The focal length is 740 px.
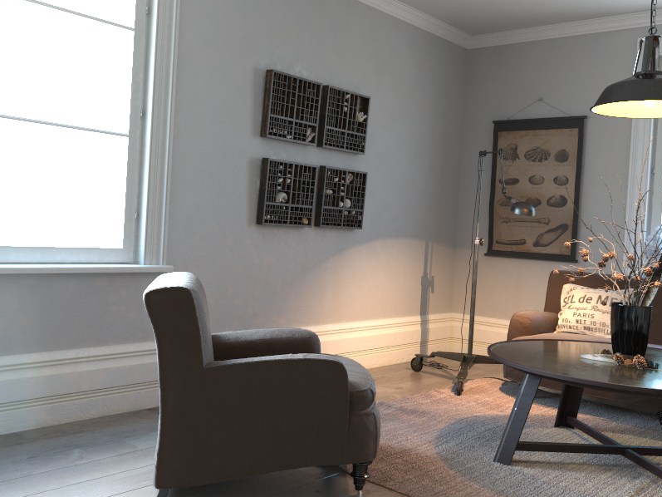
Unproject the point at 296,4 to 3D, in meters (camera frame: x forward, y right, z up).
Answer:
(4.73, -0.23, 1.57)

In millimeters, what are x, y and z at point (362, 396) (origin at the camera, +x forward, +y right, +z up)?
(2788, 118, -559)

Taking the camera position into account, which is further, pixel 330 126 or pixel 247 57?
pixel 330 126

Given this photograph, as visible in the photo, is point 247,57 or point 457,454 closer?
point 457,454

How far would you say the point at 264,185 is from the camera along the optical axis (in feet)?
14.9

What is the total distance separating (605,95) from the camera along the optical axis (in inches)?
134

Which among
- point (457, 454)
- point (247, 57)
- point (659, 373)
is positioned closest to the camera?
point (659, 373)

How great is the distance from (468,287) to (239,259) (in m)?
2.59

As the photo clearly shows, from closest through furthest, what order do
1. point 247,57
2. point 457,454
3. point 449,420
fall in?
point 457,454 < point 449,420 < point 247,57

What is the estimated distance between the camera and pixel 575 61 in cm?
581

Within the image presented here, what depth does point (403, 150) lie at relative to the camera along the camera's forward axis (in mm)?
5759

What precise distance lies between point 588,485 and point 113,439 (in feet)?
6.91

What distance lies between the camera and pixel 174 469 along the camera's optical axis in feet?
8.73

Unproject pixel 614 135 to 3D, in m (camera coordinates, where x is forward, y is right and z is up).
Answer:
(5.61, 2.14, 0.86)

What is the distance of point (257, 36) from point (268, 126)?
550 millimetres

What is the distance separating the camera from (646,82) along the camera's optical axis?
3.26 meters

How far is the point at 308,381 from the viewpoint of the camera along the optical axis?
272 centimetres

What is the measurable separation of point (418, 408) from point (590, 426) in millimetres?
904

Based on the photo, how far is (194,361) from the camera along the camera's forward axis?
2656 mm

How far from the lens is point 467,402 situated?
4483 mm

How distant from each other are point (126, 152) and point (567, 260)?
3.55 meters

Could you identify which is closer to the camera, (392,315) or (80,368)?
(80,368)

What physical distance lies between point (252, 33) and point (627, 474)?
3.13m
